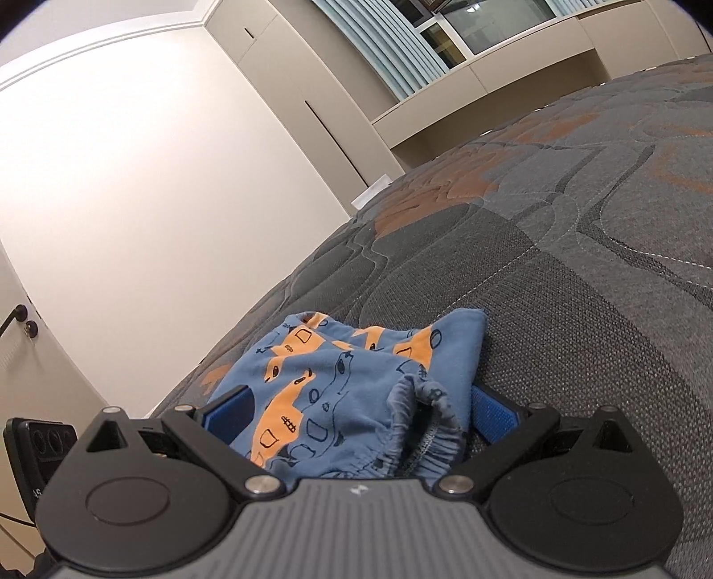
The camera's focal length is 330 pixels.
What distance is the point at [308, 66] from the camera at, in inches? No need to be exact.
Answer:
63 in from the camera.
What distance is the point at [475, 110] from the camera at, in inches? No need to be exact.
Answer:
65 in from the camera.
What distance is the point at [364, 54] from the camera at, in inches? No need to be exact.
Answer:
69 in from the camera.
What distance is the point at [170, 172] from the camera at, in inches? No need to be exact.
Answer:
55 in from the camera.
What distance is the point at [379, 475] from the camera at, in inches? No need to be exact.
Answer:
4 in from the camera.
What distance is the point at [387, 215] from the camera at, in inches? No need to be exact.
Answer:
28 in from the camera.
